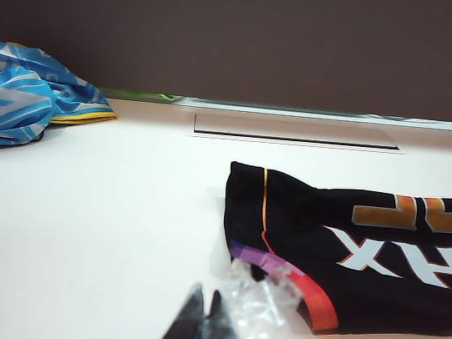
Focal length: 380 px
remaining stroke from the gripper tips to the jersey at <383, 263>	22 cm
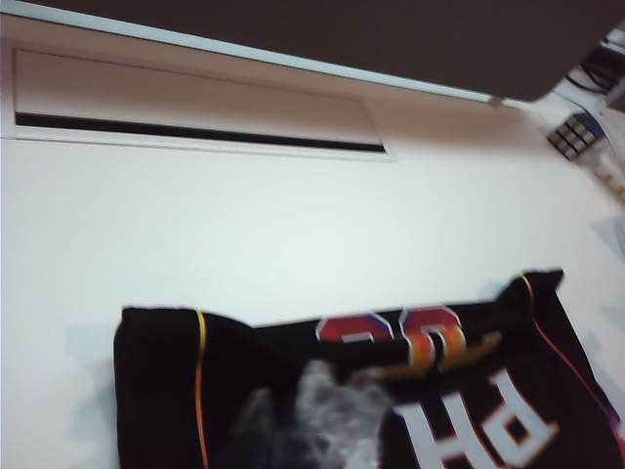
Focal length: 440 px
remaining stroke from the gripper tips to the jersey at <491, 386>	21 cm
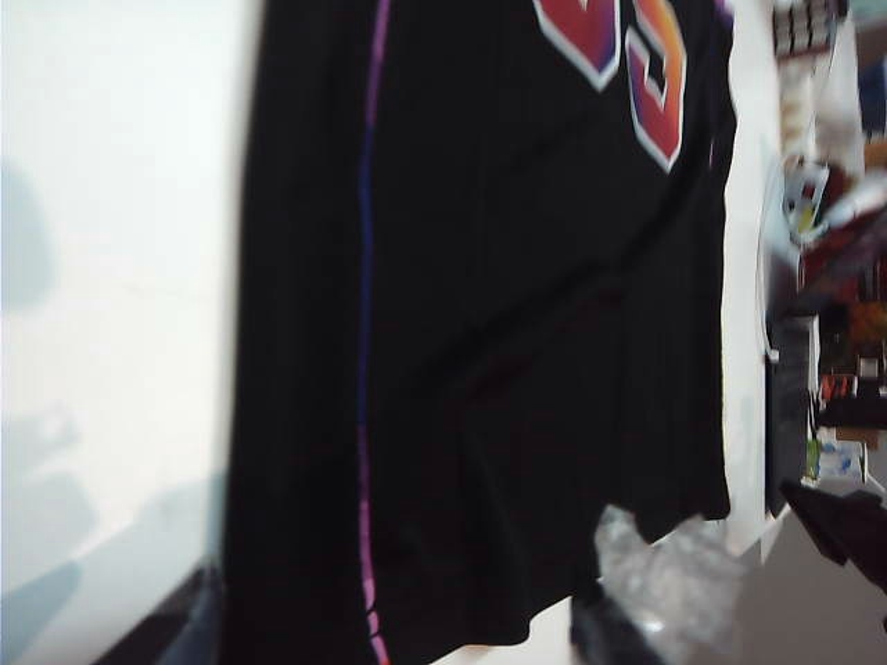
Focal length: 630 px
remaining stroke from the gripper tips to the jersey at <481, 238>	14 cm
